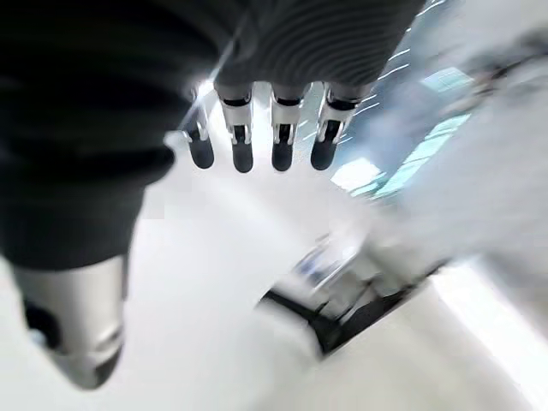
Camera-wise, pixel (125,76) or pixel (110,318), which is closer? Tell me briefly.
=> For pixel (125,76) versus pixel (110,318), closer to the camera is pixel (125,76).
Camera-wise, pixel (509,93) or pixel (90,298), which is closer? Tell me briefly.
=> For pixel (509,93) versus pixel (90,298), closer to the camera is pixel (90,298).
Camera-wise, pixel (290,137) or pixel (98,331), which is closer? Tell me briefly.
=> For pixel (290,137) versus pixel (98,331), closer to the camera is pixel (98,331).
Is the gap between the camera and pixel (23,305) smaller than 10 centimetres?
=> yes
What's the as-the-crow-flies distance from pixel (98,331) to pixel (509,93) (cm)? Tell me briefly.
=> Pixel (98,331) and pixel (509,93) sit about 166.3 centimetres from each other.
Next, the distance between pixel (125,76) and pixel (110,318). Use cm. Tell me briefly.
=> The vector from pixel (125,76) to pixel (110,318) has a length of 5.9 centimetres.
